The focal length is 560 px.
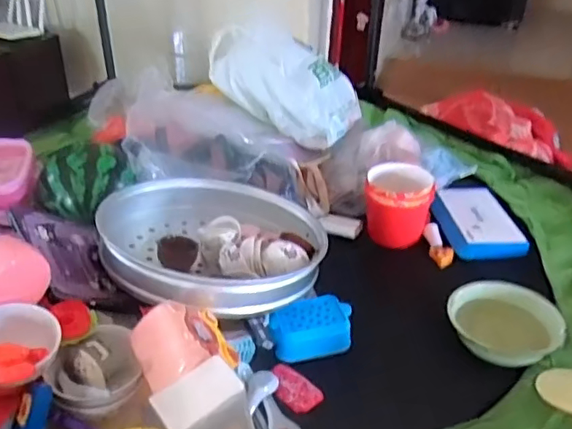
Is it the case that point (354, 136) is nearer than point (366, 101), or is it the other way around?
point (354, 136)

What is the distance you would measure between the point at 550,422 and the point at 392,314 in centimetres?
42.2

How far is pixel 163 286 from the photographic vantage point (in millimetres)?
748

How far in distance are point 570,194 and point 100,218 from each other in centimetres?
100.0

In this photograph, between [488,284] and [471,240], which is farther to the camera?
[471,240]

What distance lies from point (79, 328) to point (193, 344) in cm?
15.2

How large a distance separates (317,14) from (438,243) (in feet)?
3.198

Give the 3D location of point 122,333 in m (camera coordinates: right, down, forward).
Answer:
(-0.203, 0.149, 0.694)

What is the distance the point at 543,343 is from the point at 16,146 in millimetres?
979

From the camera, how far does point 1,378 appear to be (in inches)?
21.67

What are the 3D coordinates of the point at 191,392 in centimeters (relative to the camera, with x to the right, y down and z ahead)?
(-10.2, 19.2, 60.1)

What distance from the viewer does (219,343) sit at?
0.697 metres

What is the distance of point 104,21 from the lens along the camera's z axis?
1588 millimetres

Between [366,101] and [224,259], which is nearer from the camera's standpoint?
[224,259]

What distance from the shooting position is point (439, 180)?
123.5 cm

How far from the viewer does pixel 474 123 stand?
190.9 centimetres

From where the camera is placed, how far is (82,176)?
95.8cm

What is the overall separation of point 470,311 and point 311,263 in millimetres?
284

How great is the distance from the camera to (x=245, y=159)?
1.072 m

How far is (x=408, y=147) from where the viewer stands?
1.246m

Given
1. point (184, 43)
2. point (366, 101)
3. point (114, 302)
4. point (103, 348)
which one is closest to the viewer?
point (103, 348)

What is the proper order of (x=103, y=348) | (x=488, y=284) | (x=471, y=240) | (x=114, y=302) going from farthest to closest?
(x=471, y=240) → (x=488, y=284) → (x=114, y=302) → (x=103, y=348)

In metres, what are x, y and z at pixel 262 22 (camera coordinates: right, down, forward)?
(-0.054, -0.438, 1.276)
